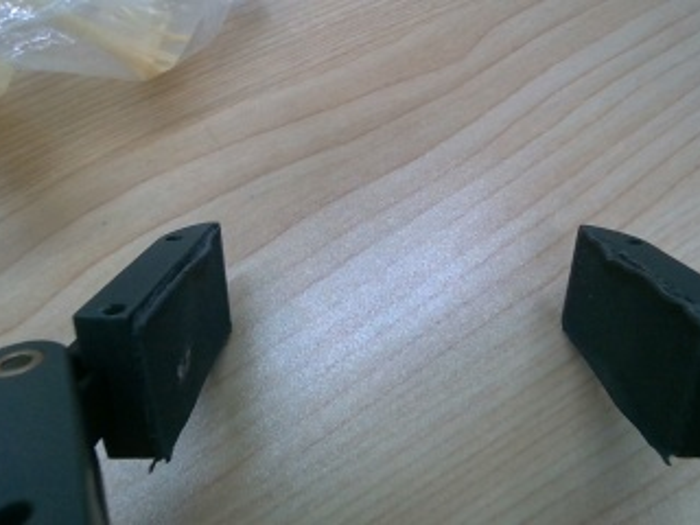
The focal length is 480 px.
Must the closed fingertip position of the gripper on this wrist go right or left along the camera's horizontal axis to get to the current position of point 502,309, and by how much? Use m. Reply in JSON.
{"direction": "right", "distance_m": 0.026}

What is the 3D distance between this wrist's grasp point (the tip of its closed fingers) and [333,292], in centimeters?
1.7

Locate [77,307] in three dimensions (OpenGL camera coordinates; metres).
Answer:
(-0.061, -0.010, -0.109)

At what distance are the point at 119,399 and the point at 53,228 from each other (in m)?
0.069

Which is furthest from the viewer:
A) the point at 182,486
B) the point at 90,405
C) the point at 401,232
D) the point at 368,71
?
the point at 368,71

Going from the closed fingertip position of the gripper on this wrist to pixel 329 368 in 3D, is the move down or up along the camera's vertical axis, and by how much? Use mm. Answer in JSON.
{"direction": "down", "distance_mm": 27}

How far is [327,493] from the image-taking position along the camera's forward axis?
0.091m

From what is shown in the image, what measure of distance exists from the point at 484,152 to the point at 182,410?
0.095m

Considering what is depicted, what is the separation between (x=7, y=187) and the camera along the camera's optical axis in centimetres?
12.3

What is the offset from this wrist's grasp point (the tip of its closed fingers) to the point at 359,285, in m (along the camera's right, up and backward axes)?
(-0.006, -0.010, -0.002)

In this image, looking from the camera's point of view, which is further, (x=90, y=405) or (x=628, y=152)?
(x=628, y=152)

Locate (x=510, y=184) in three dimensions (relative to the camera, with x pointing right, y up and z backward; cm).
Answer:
(4.1, 2.0, -12.0)

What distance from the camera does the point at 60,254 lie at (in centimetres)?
11.4

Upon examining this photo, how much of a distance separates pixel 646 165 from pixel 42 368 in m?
0.139

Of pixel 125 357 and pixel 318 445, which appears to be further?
pixel 318 445

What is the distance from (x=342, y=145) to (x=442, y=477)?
0.275 feet

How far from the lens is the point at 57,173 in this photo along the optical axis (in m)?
0.124

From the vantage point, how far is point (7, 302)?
109 millimetres

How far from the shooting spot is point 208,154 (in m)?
0.127

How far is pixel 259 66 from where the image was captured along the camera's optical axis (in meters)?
0.140

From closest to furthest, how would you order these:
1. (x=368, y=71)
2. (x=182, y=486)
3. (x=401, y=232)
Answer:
(x=182, y=486), (x=401, y=232), (x=368, y=71)

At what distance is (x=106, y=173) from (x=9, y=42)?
0.035 meters

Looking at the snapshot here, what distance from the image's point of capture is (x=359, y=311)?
0.107m

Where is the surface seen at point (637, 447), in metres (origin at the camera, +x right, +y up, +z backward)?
(0.058, -0.037, -0.093)

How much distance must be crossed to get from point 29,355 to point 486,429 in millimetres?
80

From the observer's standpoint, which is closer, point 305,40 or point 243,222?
point 243,222

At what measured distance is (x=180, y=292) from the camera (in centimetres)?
7.6
